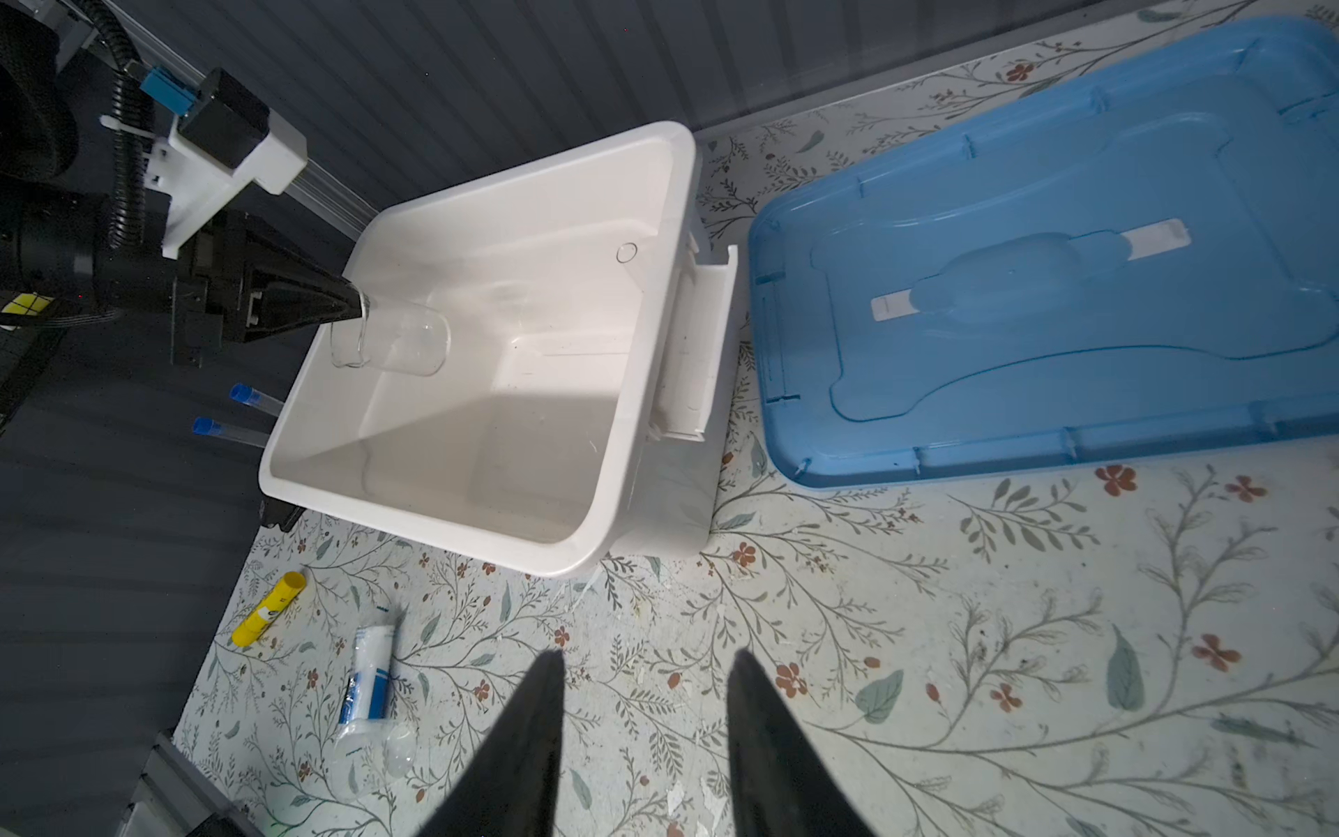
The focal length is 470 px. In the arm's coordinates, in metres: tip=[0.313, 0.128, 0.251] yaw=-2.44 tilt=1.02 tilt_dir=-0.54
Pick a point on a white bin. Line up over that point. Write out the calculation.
White bin: at (537, 460)
Spot straight below the gripper: (825, 667)
Error right in the picture ≈ -0.235 m
Error up in the picture ≈ 0.167 m
Picture right, in the arm's axes = (cos(yaw), sin(yaw)) = (cos(-2.44), sin(-2.44)) = (-0.764, -0.645)
Picture up, in the arm's axes = (-sin(yaw), cos(yaw)) = (0.645, -0.764)
Move = error right * picture right + error up * picture up = -0.235 * (-0.764, -0.645) + 0.167 * (0.645, -0.764) = (0.287, 0.024) m
Target = tip + move = (0.313, 0.128) + (0.287, 0.024) = (0.600, 0.152) m
Distance to move = sqrt(0.287^2 + 0.024^2) = 0.288 m
Lined up before the move (within 0.02 m)? 0.288 >= 0.02, so no
